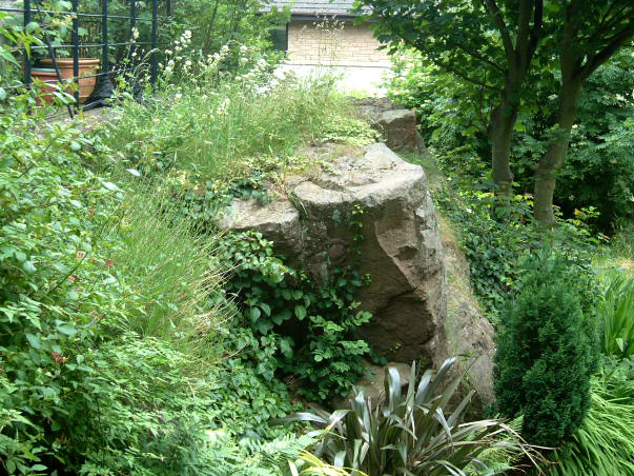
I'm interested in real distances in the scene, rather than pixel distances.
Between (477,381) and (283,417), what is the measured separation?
1890 millimetres

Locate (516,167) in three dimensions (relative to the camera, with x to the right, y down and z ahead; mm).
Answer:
(3407, -1193, 11560)

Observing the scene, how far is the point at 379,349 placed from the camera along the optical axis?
5.14 metres

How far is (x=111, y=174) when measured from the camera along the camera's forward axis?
4808mm

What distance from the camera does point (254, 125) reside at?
5688 millimetres

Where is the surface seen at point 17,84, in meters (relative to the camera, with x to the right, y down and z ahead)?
(-1.38, -0.71, 3.10)

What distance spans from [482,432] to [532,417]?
45cm

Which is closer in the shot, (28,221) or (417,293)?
(28,221)

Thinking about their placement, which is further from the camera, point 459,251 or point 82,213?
point 459,251

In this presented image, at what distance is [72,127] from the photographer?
2.66m

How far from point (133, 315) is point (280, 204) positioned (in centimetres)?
225

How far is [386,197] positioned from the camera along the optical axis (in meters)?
4.87

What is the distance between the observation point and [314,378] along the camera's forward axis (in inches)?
185

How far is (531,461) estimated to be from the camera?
4.56 m

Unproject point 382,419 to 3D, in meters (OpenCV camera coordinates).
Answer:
(0.39, 1.09, 4.09)

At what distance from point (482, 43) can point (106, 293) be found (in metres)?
6.23

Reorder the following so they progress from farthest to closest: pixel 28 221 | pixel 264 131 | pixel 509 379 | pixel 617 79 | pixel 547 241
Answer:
pixel 617 79
pixel 547 241
pixel 264 131
pixel 509 379
pixel 28 221

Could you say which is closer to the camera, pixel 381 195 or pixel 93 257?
pixel 93 257

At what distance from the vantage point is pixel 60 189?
2393mm

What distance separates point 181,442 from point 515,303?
2957 mm

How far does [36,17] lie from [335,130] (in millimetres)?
3205

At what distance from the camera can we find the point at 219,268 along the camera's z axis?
4344 millimetres

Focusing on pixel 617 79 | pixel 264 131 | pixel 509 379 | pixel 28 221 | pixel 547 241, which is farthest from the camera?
pixel 617 79
